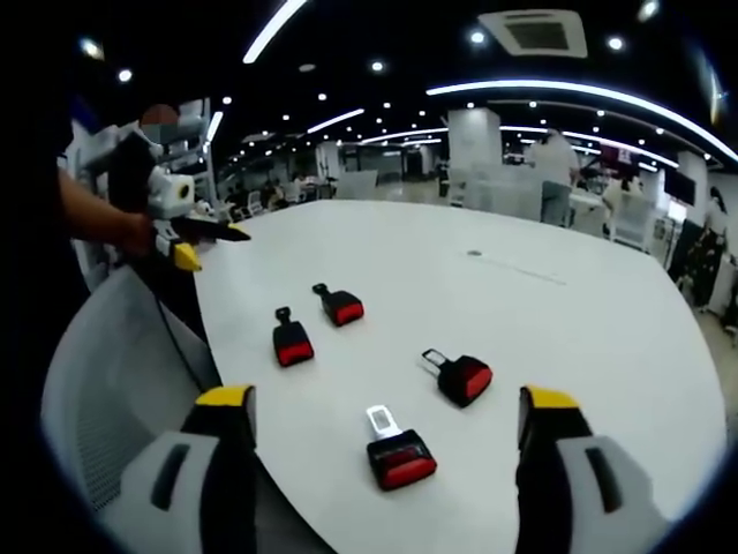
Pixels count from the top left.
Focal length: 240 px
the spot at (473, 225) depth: 35.5 inches
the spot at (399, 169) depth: 228.0 inches
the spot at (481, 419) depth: 8.1 inches
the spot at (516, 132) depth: 171.5 inches
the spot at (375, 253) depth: 26.4 inches
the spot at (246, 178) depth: 208.3 inches
